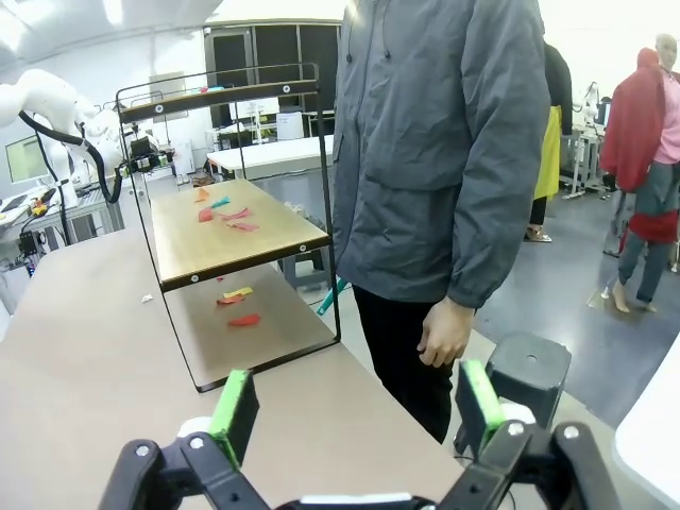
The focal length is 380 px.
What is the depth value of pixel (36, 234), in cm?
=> approx. 187.5 cm
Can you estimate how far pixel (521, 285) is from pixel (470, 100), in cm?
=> approx. 199.7 cm
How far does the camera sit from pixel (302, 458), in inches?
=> approx. 14.2 in
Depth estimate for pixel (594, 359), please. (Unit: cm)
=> approx. 152.1 cm
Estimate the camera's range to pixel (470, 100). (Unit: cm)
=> approx. 46.6 cm
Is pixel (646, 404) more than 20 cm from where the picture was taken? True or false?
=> true
